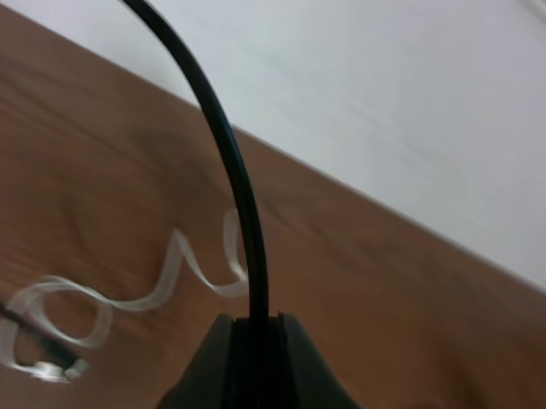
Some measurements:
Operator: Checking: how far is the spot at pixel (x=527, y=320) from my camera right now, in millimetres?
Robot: 765 millimetres, roughly.
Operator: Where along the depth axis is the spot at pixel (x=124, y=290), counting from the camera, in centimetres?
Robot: The depth is 41.0 centimetres.
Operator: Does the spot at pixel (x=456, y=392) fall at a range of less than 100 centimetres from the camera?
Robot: yes
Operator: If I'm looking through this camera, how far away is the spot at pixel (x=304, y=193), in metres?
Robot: It's roughly 0.609 metres from the lens.
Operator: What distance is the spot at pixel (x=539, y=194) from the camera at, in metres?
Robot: 0.605 metres from the camera.
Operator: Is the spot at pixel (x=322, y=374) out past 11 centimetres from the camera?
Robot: no
